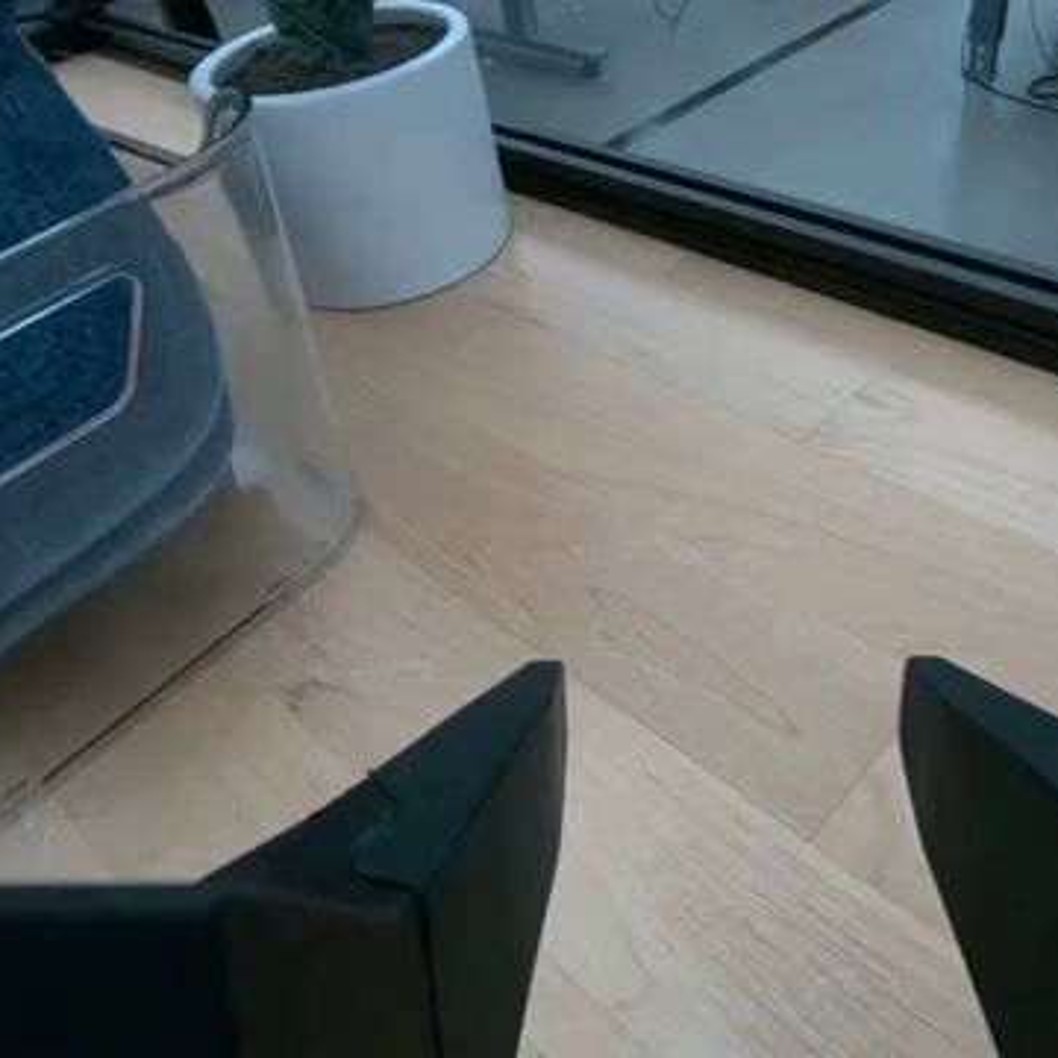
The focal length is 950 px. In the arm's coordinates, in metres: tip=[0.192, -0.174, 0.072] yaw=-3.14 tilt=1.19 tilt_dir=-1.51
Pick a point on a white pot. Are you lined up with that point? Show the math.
White pot: at (380, 142)
Going straight down, the gripper lands at: (761, 983)
Error right in the image: about -0.095 m
Error up in the image: about 0.238 m
Image right, in the arm's axes = (cos(yaw), sin(yaw)) = (cos(-3.14), sin(-3.14)) = (-1.000, -0.002)
Image up, in the arm's axes = (-sin(yaw), cos(yaw)) = (0.002, -1.000)
Move = error right * image right + error up * image up = -0.095 * (-1.000, -0.002) + 0.238 * (0.002, -1.000) = (0.095, -0.238) m
Goal = tip + move = (0.192, -0.174) + (0.095, -0.238) = (0.287, -0.412) m
Length of the move = sqrt(0.095^2 + (-0.238)^2) = 0.256 m
Lined up (within 0.02 m)? 0.256 >= 0.02, so no
